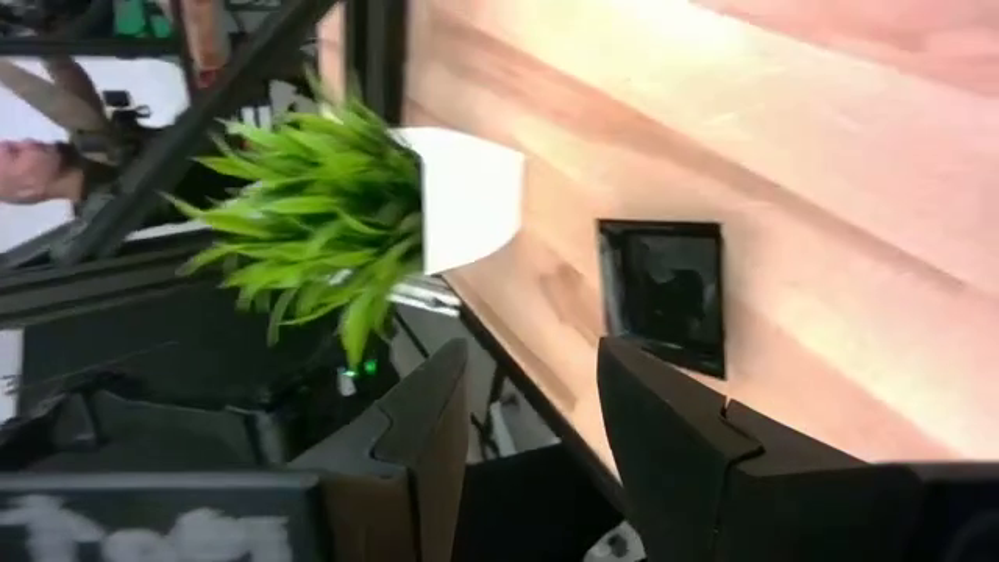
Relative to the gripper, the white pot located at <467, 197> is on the left.
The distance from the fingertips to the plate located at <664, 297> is 122 mm.
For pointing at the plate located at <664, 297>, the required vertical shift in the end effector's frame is down.
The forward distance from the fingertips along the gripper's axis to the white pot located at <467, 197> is 168 mm.
